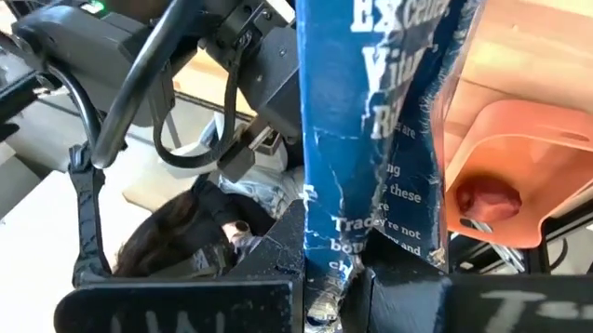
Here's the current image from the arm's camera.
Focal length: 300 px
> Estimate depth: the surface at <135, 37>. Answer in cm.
14.3cm.
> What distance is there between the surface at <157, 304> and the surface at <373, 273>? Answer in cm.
4.0cm.
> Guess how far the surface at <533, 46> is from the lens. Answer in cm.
29.6cm.
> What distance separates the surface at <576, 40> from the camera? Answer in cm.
28.1cm.
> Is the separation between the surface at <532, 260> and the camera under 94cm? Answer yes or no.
Yes.
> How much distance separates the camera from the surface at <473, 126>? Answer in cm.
37.6cm.
